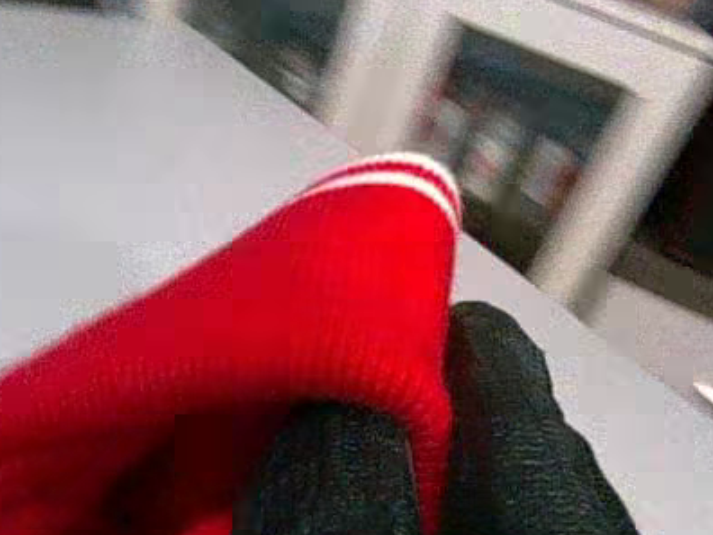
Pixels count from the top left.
3D dist the spot at pixel column 584, row 476 to the spot at pixel column 616, row 314: 98.9cm
lens-to-spot at pixel column 584, row 476 distance: 6.3cm
farthest of the spot at pixel column 690, row 456 and the spot at pixel column 647, row 15: The spot at pixel column 647, row 15
farther from viewpoint the spot at pixel column 616, row 314 vs the spot at pixel column 407, row 177: The spot at pixel column 616, row 314
the spot at pixel column 587, row 200 distance from lens: 94.6cm
the spot at pixel column 132, row 426 z-depth: 7.8cm
